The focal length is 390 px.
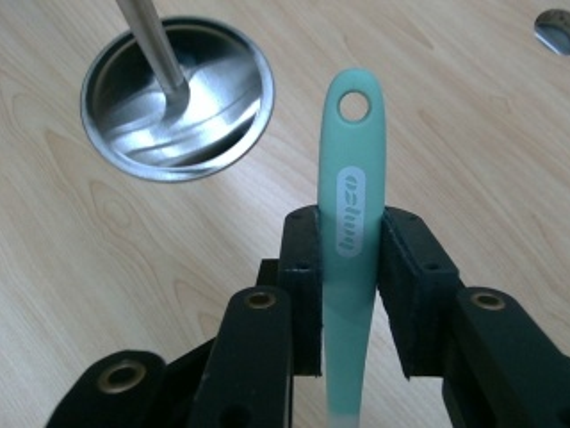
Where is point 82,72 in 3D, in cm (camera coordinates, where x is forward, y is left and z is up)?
(31.8, 16.0, 11.2)

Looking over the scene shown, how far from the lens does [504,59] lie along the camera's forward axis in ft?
1.020

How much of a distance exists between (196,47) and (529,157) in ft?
0.911

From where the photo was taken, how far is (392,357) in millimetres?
248

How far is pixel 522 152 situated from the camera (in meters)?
0.287

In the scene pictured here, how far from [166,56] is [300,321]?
0.773 ft

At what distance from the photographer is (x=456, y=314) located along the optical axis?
0.068 metres

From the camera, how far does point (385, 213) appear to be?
0.333 feet

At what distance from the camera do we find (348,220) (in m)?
0.097

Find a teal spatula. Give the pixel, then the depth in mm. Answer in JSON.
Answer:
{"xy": [351, 191], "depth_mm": 94}

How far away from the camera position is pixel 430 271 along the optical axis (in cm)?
7.2

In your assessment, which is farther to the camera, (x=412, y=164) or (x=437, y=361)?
(x=412, y=164)

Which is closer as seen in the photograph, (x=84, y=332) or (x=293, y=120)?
(x=84, y=332)

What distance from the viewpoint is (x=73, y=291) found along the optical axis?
26.8 centimetres

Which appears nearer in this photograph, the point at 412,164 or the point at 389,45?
the point at 412,164

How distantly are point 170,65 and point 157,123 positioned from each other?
47 mm

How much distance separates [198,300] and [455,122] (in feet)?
0.769

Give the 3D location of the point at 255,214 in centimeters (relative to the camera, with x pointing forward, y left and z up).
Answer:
(27.9, 2.0, -0.1)
